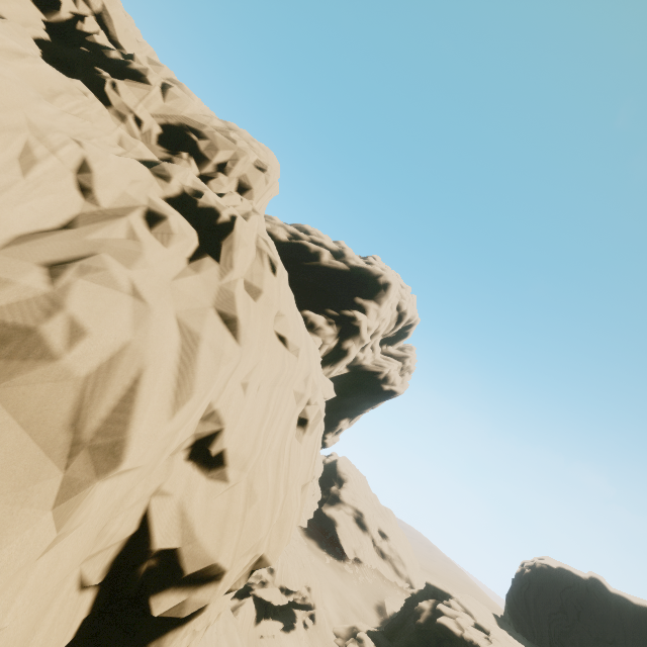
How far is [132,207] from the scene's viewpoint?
9.96 metres

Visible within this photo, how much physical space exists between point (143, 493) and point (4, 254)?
5756 millimetres

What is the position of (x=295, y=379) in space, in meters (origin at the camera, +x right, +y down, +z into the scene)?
(-1.09, 2.21, 12.72)

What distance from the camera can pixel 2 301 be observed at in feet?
19.2

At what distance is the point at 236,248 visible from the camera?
11594mm

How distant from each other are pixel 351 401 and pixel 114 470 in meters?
37.5

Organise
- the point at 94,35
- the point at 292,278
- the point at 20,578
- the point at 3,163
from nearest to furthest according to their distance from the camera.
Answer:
the point at 20,578 → the point at 3,163 → the point at 94,35 → the point at 292,278

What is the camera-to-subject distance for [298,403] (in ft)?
43.3

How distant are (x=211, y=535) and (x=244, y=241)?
31.0ft

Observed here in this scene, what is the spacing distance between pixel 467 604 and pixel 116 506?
54.2 metres

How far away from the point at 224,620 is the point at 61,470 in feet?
131

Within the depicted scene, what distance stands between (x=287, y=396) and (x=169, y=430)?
6170 mm

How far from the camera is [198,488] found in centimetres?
860

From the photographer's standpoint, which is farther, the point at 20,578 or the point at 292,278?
the point at 292,278

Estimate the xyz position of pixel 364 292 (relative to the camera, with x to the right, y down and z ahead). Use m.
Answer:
(4.13, -3.11, 32.66)

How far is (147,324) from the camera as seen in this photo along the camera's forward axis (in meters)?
7.42

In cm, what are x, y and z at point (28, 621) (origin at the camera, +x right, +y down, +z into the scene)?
(-502, 507, 551)

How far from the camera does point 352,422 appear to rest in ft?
161

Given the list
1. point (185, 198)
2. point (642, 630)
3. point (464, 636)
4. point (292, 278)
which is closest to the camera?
point (185, 198)

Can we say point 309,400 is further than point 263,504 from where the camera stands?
Yes

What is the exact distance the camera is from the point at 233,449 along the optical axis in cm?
924

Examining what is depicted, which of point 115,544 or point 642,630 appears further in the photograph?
point 642,630

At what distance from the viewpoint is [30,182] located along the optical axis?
793cm
